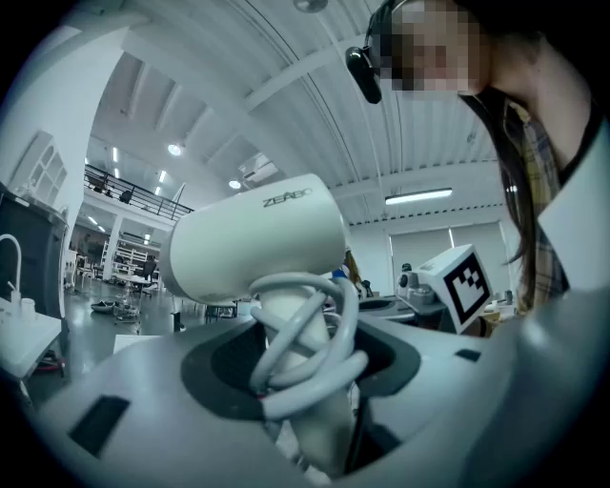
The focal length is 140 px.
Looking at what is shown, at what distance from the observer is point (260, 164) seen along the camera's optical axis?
4712 mm

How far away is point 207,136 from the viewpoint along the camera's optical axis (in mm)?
3874

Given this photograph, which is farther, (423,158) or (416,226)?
(416,226)

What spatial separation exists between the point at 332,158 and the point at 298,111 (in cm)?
80.1

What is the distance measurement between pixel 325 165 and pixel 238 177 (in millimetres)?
5793

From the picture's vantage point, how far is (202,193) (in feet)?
18.28

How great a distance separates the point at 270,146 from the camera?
1.38m

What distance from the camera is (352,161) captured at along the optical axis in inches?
71.14

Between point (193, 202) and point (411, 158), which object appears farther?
point (193, 202)

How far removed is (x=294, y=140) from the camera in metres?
1.54

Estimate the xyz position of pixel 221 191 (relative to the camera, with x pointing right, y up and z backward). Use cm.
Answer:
(-410.2, 265.6, -633.1)

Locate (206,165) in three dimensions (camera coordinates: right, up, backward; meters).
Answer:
(-4.387, 3.558, -5.233)

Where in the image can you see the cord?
(305, 329)

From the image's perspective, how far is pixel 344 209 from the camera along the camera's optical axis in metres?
3.20

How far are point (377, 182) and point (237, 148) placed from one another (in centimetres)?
519.6

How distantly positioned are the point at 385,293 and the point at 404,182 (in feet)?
8.56

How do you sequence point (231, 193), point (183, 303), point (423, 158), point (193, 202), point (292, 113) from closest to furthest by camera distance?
point (292, 113), point (423, 158), point (183, 303), point (193, 202), point (231, 193)

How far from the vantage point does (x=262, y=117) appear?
1120 mm
